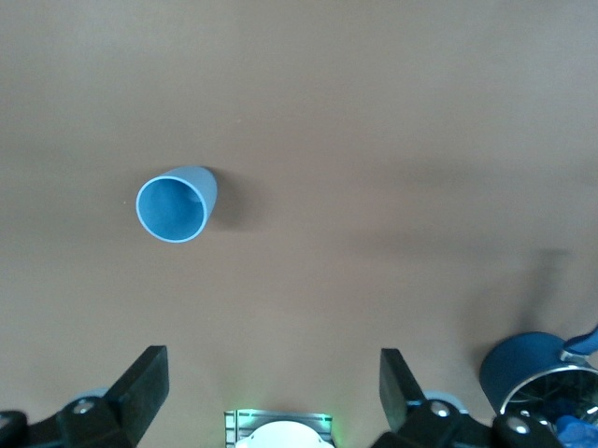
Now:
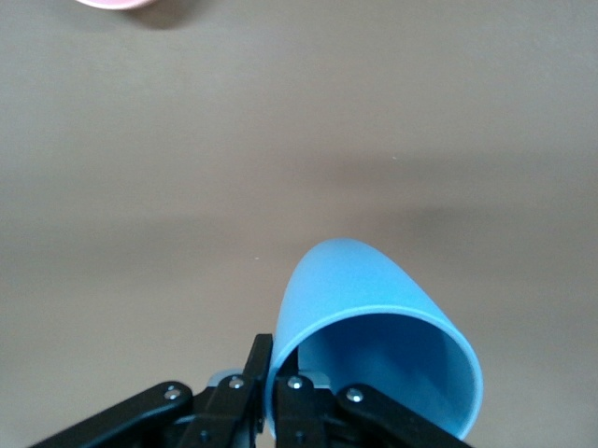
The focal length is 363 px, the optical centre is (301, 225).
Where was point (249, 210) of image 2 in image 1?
[116, 158]
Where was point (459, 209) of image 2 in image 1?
[300, 173]
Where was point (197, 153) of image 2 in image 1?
[69, 104]
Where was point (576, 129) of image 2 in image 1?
[400, 110]
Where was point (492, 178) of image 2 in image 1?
[328, 148]
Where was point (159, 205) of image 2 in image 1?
[39, 148]
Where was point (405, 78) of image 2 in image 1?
[245, 52]
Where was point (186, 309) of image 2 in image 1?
[68, 243]
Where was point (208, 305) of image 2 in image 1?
[87, 241]
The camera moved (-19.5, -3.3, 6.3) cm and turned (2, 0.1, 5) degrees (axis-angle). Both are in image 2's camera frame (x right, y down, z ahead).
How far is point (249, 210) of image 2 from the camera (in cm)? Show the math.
In image 1: (116, 158)
Lens distortion: small
Without the rotation = (116, 158) rotated by (-2, -0.1, -5) degrees = (112, 187)
Disparity in x = 112 - 249 = -137 px
Pixels from centre = 112 - 301 = -189 px
Depth = (focal length * move right - pixels from centre * move ahead) / disparity = (363 * (-19.5) - (-189) * 6.3) / (-137) = (-7078.5 - (-1190.7)) / (-137) = -5887.8 / (-137) = 43.0 cm
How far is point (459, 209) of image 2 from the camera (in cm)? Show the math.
In image 1: (300, 173)
Lens distortion: small
Without the rotation = (300, 173) rotated by (-2, -0.1, -5) degrees = (295, 186)
Disparity in x = 295 - 459 = -164 px
Pixels from centre = 295 - 301 = -6 px
Depth = (focal length * move right - pixels from centre * move ahead) / disparity = (363 * (-19.5) - (-6) * 6.3) / (-164) = (-7078.5 - (-37.8)) / (-164) = -7040.7 / (-164) = 42.9 cm
